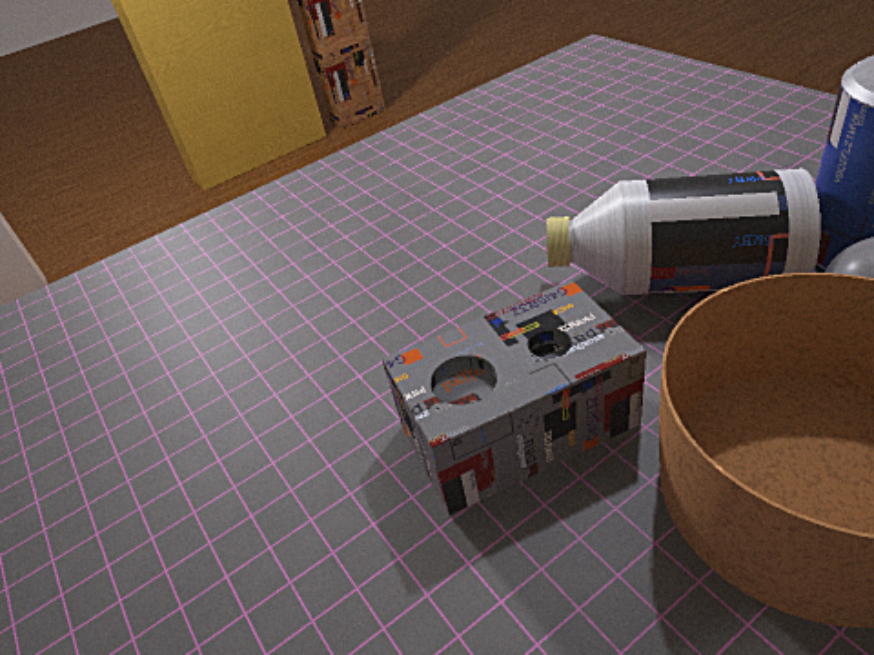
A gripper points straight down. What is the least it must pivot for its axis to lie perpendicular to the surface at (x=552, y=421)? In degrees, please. 90
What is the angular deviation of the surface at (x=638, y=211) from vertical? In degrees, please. 61
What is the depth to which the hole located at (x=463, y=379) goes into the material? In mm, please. 9
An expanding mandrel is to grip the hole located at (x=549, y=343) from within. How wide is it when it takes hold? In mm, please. 21
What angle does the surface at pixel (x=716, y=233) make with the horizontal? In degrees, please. 54
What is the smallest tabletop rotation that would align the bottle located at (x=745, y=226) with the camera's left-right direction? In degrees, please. 7
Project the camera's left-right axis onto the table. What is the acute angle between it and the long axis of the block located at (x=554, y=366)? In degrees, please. 24
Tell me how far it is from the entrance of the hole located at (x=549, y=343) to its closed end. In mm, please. 11
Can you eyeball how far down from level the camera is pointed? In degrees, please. 42
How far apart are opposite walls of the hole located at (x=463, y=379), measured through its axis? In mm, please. 31
